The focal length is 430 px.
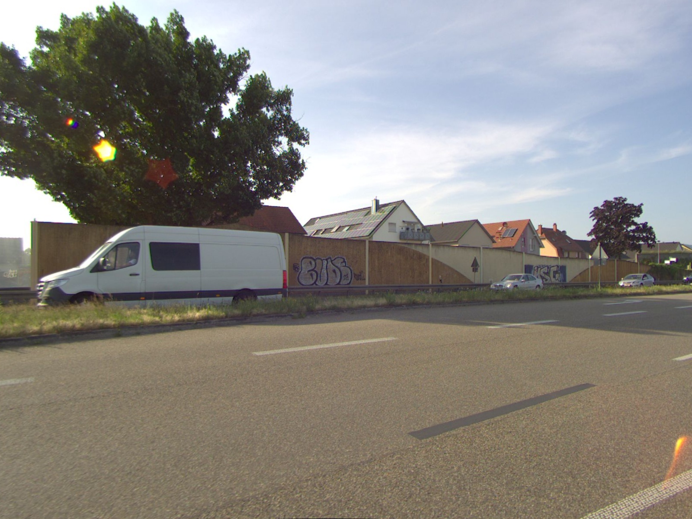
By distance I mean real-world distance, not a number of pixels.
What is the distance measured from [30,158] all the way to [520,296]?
23350 millimetres

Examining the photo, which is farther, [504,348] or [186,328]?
[186,328]

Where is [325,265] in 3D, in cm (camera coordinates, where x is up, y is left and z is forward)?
(-34, 132, 2637)

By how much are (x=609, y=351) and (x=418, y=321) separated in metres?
3.99

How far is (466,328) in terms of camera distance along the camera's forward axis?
9.56m

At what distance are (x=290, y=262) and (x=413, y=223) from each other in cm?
4813

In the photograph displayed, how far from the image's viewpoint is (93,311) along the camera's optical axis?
841 cm

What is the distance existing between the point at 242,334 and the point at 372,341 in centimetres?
243

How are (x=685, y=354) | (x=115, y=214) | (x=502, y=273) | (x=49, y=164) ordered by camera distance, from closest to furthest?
1. (x=685, y=354)
2. (x=49, y=164)
3. (x=115, y=214)
4. (x=502, y=273)

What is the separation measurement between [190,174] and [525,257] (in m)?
29.7

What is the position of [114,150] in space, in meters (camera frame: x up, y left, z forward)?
(4.82, 10.71, 19.36)

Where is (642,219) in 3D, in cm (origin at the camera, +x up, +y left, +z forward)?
(511, -4004, 5906)

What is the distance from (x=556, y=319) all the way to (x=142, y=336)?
9989 millimetres

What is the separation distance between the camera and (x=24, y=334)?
279 inches

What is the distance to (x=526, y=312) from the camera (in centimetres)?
1260

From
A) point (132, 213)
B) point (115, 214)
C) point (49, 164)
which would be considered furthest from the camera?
point (132, 213)

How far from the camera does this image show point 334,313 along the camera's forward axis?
37.8 ft

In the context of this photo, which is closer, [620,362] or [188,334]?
[620,362]

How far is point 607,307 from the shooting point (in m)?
15.0

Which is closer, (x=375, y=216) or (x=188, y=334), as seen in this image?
(x=188, y=334)

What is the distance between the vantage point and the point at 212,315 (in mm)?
9591

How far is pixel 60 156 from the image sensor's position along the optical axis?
18.3 metres

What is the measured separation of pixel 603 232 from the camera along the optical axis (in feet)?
203
